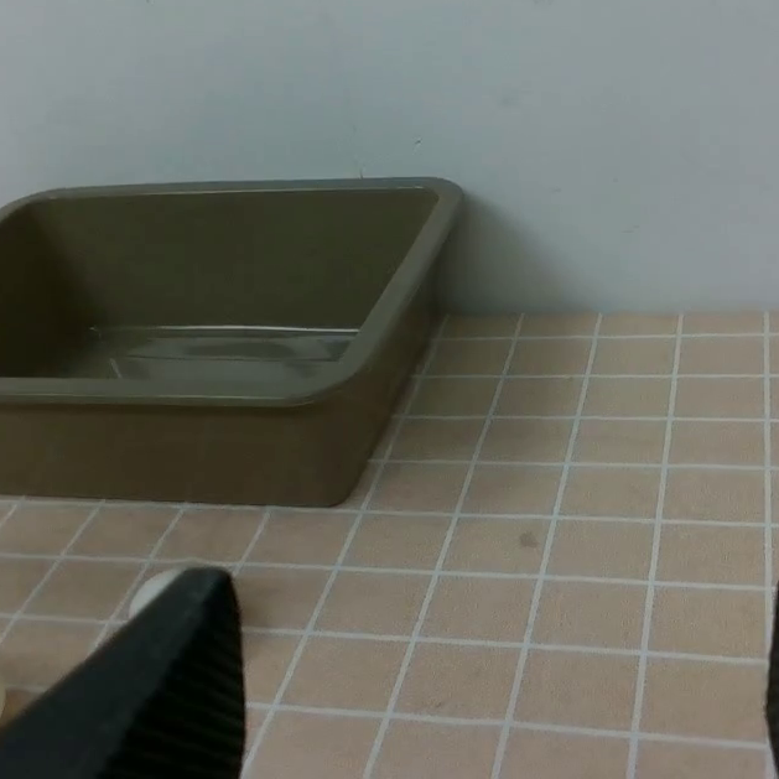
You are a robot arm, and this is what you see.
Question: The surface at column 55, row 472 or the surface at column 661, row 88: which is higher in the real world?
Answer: the surface at column 661, row 88

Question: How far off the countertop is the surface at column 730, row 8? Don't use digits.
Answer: seven inches

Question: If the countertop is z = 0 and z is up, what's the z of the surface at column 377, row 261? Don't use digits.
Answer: two inches

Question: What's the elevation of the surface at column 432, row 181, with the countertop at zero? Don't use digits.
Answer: four inches

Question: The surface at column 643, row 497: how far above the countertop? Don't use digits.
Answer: zero inches

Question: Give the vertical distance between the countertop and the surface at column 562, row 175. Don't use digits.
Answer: three inches

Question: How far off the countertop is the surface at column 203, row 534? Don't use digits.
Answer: zero inches

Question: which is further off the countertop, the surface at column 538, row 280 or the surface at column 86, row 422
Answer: the surface at column 86, row 422

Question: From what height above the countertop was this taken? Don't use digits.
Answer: fourteen inches

